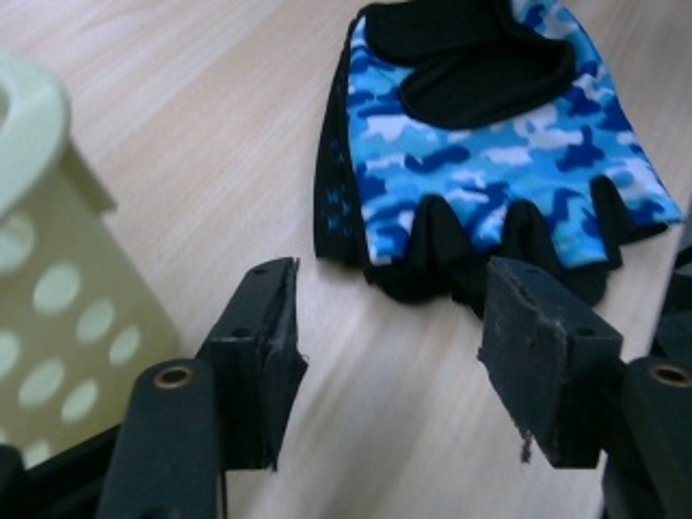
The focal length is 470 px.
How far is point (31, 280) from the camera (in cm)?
7.7
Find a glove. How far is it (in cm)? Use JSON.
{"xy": [483, 161], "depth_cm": 13.8}
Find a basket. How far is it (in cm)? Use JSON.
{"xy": [35, 327], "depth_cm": 8.3}
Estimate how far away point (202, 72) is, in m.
0.198
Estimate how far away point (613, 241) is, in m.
0.125
